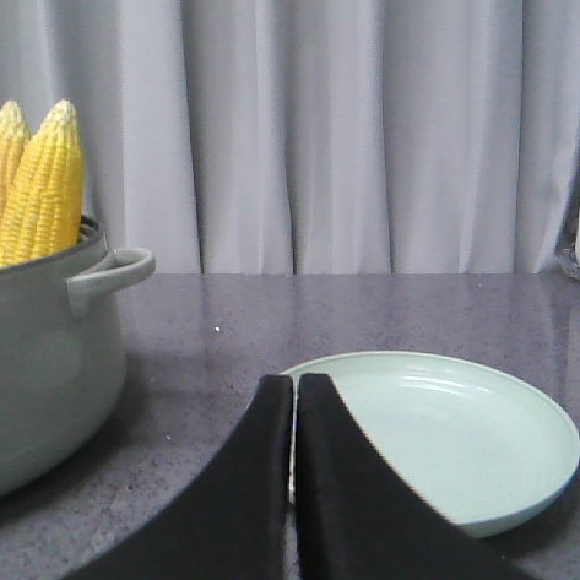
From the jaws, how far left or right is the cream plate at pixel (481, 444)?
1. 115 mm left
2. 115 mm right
2.
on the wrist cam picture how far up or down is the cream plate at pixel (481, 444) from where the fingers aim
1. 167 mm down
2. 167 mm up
1.
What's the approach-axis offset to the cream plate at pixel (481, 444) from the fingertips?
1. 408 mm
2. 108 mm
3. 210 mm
3.
